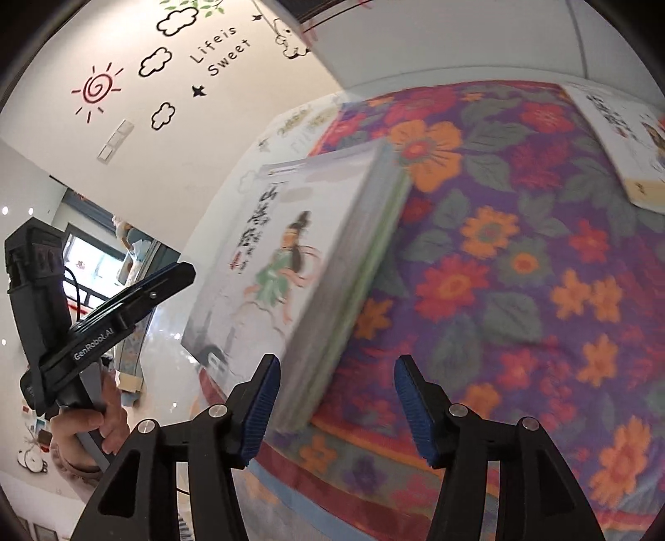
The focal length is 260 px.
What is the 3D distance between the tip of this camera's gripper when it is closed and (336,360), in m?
0.048

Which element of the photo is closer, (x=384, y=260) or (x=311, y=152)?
(x=384, y=260)

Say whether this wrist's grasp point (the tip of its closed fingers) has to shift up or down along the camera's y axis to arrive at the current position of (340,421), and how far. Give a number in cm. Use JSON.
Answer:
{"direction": "down", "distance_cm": 5.0}

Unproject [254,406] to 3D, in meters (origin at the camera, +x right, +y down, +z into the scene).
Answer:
(-0.028, 0.038, 0.079)

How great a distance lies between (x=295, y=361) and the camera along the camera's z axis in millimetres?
146

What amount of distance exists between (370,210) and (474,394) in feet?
0.441

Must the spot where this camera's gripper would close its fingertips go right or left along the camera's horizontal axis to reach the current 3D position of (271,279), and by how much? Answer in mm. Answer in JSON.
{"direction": "left", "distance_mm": 49}

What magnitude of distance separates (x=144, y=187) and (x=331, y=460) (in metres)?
1.495

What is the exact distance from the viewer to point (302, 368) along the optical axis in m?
0.149

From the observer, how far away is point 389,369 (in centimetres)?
15.8

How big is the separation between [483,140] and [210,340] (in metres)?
0.310

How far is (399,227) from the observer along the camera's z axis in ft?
0.642

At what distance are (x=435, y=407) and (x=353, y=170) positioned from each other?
6.60 inches

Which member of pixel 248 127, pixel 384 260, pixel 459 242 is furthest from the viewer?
pixel 248 127

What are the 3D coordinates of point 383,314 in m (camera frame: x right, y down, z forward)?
(0.033, 0.013, 0.174)

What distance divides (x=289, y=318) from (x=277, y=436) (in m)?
0.105

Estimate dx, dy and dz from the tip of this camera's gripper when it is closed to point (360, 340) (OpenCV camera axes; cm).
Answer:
(1.7, -0.5, 4.8)

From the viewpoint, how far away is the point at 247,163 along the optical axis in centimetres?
53.6

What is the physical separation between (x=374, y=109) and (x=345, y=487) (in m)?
0.436

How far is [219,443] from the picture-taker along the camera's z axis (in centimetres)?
6.1

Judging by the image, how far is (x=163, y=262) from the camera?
4.306 feet

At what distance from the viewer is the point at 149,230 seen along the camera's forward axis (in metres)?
1.110

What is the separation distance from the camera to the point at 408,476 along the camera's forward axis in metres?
0.122

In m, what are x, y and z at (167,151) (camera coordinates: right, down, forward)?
(-0.916, -0.785, 1.016)

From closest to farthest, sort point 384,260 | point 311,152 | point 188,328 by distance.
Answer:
point 384,260 < point 188,328 < point 311,152

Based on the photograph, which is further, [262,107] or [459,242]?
[262,107]

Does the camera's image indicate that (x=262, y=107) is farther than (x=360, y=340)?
Yes
